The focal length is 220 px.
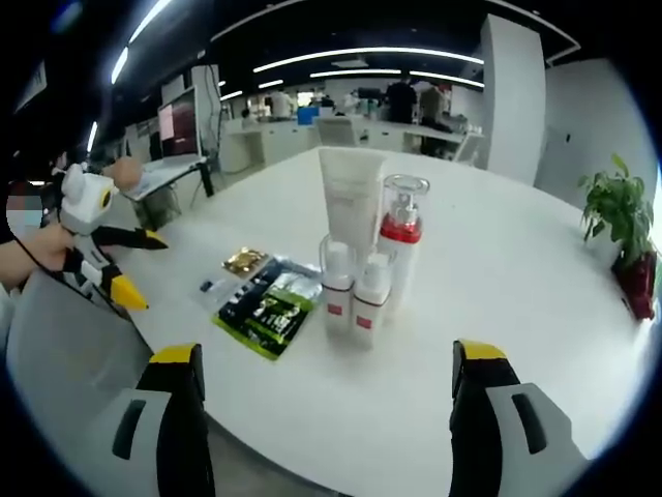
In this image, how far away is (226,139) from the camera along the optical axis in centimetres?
290.5

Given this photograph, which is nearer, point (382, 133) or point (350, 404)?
point (350, 404)

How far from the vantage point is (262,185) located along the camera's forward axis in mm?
679

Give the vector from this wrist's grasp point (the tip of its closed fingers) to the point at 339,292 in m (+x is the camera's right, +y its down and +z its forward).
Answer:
(0.000, -0.017, 0.066)

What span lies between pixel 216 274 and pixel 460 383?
0.37 meters

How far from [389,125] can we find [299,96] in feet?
9.72

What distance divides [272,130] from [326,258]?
2.96m

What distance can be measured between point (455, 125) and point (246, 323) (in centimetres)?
392.7

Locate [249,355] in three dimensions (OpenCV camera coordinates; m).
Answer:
(-0.090, 0.123, 0.223)

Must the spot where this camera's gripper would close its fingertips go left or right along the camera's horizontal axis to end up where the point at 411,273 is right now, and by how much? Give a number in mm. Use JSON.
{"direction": "right", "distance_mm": 71}

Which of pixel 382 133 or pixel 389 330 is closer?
pixel 389 330

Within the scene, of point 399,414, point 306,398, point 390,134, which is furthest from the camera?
point 390,134

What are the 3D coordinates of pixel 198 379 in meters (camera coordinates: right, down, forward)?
(-0.060, 0.060, 0.076)

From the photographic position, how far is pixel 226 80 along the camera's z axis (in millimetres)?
3420

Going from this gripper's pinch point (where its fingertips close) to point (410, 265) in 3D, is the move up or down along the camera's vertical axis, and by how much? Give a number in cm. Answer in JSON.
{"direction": "up", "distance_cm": 4.0}

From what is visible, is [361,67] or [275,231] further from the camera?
[361,67]

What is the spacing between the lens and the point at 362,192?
18.7cm

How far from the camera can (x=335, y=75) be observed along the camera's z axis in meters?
3.71

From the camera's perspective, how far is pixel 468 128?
3355 millimetres

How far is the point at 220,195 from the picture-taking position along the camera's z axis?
648 millimetres

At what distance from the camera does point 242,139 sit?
304.4cm

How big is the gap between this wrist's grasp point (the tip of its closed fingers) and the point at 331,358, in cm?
11.2

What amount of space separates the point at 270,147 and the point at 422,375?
10.194 ft

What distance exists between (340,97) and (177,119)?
15.402 feet

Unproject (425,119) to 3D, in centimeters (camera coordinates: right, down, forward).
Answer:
(186.9, -247.1, 334.6)

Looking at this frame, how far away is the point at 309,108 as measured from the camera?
8.071 ft

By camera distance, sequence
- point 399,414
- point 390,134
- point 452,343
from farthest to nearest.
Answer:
1. point 390,134
2. point 452,343
3. point 399,414
